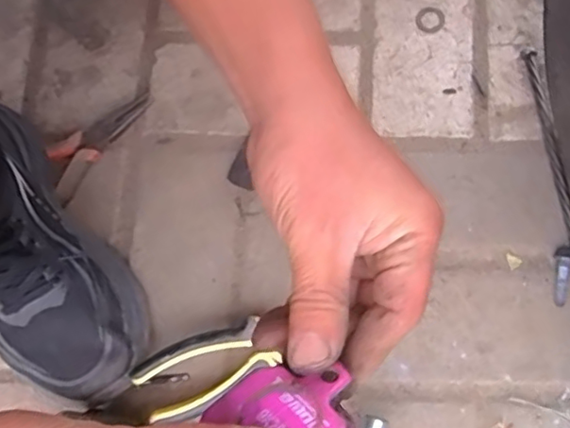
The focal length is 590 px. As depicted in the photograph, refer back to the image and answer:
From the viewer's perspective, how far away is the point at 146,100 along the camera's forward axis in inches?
21.41

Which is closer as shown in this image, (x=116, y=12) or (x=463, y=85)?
(x=463, y=85)

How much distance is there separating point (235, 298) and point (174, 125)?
6.47 inches

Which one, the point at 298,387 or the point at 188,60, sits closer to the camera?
the point at 298,387

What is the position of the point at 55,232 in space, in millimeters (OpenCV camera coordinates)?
(-165, 15, 459)

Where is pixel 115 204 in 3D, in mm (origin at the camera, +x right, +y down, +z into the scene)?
(-140, -7, 525)

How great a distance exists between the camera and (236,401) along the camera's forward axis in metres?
0.223

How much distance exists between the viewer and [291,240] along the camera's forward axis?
233 millimetres

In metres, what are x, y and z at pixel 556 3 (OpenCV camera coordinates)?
(0.180, -0.140, 0.375)

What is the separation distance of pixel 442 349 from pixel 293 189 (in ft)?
0.885

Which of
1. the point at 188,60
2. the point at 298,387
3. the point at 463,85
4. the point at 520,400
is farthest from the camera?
the point at 188,60

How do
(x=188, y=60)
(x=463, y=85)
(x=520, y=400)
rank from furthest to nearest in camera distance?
(x=188, y=60)
(x=463, y=85)
(x=520, y=400)

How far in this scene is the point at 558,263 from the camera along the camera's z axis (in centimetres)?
43.8

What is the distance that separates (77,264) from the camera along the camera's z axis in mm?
456

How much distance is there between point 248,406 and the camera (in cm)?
22.1

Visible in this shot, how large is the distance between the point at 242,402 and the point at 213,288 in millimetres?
270

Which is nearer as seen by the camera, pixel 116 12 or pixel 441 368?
pixel 441 368

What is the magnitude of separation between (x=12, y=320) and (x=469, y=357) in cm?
33.9

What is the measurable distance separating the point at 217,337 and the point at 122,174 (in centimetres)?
17.6

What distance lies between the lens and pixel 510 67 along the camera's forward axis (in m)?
0.490

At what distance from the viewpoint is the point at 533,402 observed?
0.417 meters

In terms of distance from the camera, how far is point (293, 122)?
0.780 ft

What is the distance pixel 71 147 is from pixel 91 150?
0.016 m
